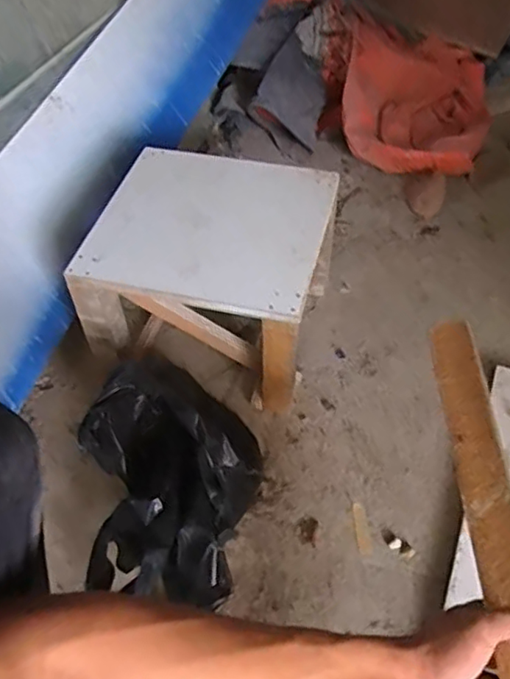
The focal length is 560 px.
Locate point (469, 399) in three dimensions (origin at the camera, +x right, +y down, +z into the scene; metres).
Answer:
(0.198, 0.055, 0.529)

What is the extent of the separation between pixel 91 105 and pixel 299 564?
803 mm

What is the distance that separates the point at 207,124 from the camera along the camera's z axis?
120.8cm

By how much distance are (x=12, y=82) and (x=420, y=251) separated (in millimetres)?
725

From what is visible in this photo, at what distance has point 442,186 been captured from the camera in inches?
42.99

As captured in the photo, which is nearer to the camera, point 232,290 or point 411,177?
point 232,290

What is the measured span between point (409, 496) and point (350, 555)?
10.9 centimetres

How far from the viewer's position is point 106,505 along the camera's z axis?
2.321ft

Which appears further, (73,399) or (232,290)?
(73,399)

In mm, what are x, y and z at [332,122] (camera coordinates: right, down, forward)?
(164, -461, 1196)

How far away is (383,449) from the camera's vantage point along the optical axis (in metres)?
0.76

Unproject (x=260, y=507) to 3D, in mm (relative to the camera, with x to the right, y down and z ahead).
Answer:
(6, 211, 712)

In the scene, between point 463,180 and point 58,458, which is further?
point 463,180

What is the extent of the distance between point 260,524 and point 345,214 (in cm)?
60.1

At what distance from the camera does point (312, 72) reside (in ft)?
4.17

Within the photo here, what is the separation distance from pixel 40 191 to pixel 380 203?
61.7cm

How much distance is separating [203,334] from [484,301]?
1.550 feet

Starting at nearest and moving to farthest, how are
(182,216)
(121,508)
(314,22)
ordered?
(121,508) < (182,216) < (314,22)

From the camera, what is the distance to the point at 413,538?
0.69m

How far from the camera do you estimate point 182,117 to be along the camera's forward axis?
3.578 ft

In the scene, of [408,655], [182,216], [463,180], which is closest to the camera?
[408,655]

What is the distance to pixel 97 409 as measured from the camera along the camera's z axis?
0.63 m

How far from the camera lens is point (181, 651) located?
327 mm
